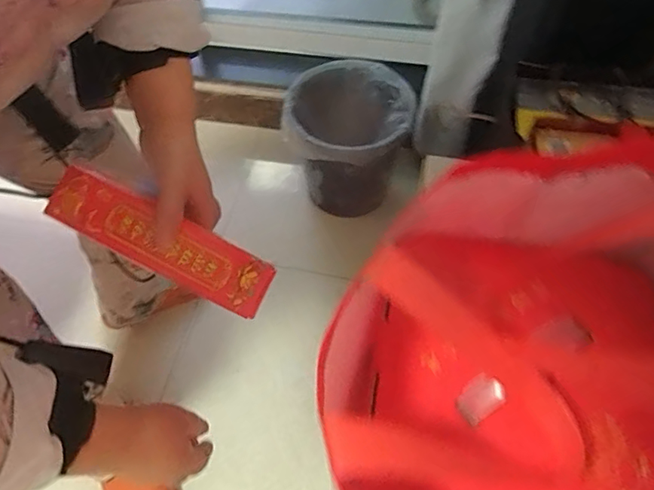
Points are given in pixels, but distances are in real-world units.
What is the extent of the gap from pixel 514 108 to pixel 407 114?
1.251ft

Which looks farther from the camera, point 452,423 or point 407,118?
point 407,118

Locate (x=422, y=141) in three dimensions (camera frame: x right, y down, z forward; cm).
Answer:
(22.6, -25.2, 118.9)

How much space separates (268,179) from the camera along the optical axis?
69.93 inches

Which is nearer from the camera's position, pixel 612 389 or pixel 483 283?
pixel 612 389

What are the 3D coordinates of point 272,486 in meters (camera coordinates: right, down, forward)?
(-0.097, 0.407, 0.900)

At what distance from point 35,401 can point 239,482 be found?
2.069 feet

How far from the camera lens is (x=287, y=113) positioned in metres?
0.985

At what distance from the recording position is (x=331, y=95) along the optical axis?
1.083m

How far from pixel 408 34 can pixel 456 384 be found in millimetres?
957

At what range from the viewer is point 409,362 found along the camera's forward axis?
0.364m

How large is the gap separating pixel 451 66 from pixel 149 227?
2.434 feet

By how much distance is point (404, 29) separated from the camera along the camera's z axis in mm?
1116

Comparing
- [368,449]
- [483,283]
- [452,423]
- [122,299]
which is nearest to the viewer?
[368,449]

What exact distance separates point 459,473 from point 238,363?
71.3 cm

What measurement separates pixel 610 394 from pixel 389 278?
6.88 inches

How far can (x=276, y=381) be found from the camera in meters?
0.974

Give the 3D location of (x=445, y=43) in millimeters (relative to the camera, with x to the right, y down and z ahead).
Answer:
(232, -400, 956)

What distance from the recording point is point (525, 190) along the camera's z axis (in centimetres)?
36.7

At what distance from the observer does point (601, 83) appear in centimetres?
61.8

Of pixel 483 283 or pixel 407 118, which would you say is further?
pixel 407 118

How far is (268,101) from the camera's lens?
1.257 metres

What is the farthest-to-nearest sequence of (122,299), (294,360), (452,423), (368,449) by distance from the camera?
(294,360) → (122,299) → (452,423) → (368,449)
